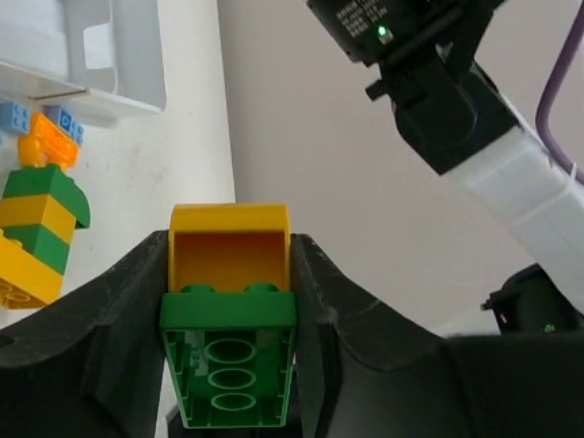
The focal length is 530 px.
Comparing the surface at [380, 284] and the green brick at [228, 361], the smaller distance from the camera belongs to the green brick at [228, 361].
Between the surface at [273, 107] and the green brick at [228, 361], the distance is 747 millimetres.
The surface at [332, 10] lies at roughly 292 millimetres from the camera.
In this image, the depth of the surface at [72, 278] is roughly 366 millimetres.
The surface at [84, 4] appears at a camera distance of 361 millimetres.
The distance between the lens and the surface at [103, 95] is 338 millimetres.
Looking at the surface at [273, 107] and the surface at [481, 166], the camera sits closer to the surface at [481, 166].
Between the surface at [84, 4] and the surface at [481, 166], the distance is 295 millimetres.
